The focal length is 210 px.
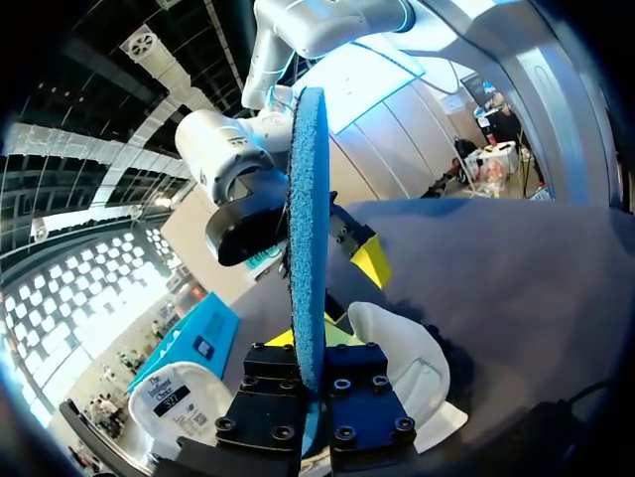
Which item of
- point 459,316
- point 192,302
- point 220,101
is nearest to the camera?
point 459,316

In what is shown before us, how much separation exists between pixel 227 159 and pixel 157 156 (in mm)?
6028

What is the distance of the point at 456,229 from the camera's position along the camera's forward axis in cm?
28.2

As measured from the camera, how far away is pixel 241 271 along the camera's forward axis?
2.38 metres

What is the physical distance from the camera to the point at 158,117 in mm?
3120

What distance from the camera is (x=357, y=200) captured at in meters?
2.12

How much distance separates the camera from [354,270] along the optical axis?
0.42 m

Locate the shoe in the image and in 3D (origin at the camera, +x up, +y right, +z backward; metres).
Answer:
(402, 358), at (-0.051, 0.038, -0.078)

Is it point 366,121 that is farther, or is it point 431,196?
point 431,196

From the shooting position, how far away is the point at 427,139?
201.7cm

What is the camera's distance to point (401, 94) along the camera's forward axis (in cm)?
184.1

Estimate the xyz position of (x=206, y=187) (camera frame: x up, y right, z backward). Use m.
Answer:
(0.072, -0.140, -0.238)

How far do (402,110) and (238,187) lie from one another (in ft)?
8.12

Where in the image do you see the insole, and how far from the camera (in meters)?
[308,229], 0.053 meters

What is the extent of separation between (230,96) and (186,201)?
4.09 meters

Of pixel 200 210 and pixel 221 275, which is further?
pixel 221 275

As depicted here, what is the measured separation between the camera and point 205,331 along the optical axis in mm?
464

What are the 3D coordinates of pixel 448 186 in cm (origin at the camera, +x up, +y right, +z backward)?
(67.8, 158.2, -207.5)

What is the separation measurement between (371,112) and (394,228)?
6.731 feet
